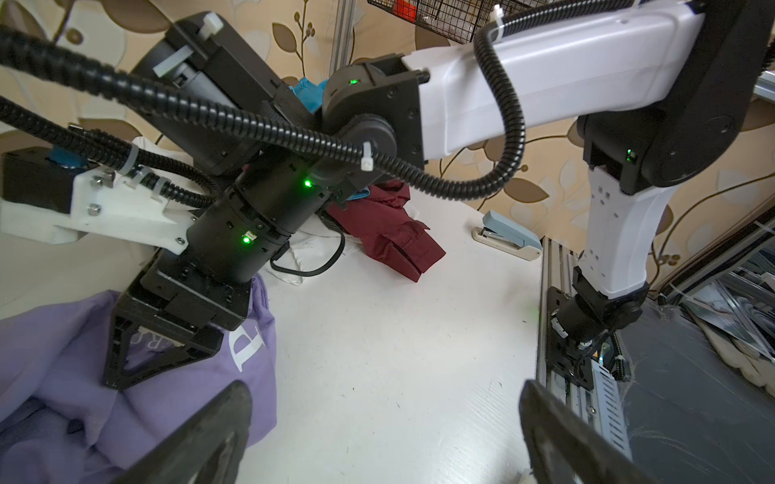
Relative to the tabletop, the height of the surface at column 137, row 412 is 33 millimeters.
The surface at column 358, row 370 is 0 millimeters above the tabletop.
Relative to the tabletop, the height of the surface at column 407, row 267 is 22 millimeters.
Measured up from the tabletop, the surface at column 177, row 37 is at 283 millimeters.
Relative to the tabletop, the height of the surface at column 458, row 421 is 0 millimeters.
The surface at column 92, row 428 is 24 millimeters above the tabletop.
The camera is 326 millimeters above the tabletop.
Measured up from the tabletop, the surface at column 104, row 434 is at 19 millimeters.
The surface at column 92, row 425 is 25 millimeters above the tabletop.
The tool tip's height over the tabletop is 230 millimeters.
